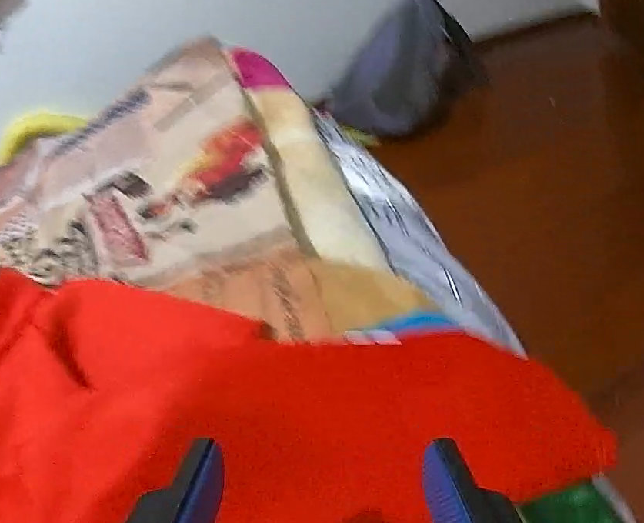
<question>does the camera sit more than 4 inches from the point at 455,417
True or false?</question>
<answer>true</answer>
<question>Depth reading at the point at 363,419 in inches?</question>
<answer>7.6 inches</answer>
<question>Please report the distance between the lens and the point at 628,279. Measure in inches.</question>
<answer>31.6 inches</answer>
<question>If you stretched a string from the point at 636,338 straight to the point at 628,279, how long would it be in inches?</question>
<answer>5.5 inches</answer>
